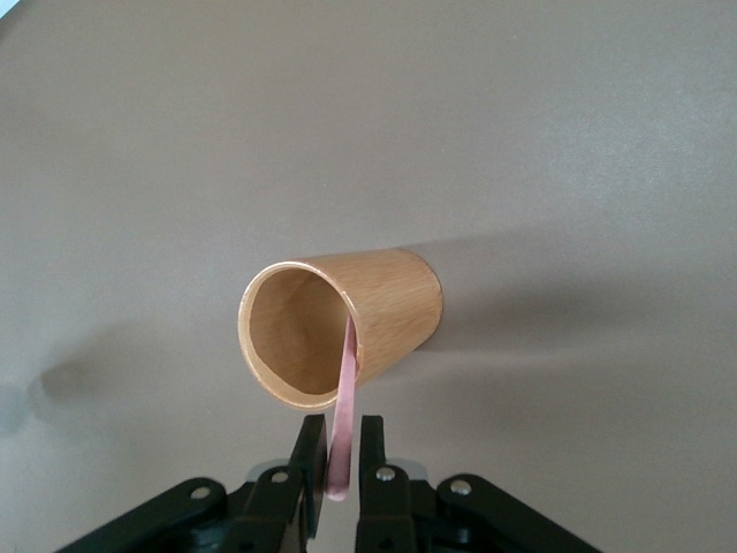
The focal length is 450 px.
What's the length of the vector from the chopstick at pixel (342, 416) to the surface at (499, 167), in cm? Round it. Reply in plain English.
In the real scene, the chopstick at pixel (342, 416) and the surface at (499, 167) are separated by 21 centimeters, point to point.

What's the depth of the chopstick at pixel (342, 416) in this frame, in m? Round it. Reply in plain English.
The z-distance from the camera to the chopstick at pixel (342, 416) is 0.18 meters.

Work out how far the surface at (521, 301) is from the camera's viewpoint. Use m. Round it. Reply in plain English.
From the lens, the surface at (521, 301) is about 0.31 meters away.

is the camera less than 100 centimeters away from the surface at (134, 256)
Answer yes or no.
Yes

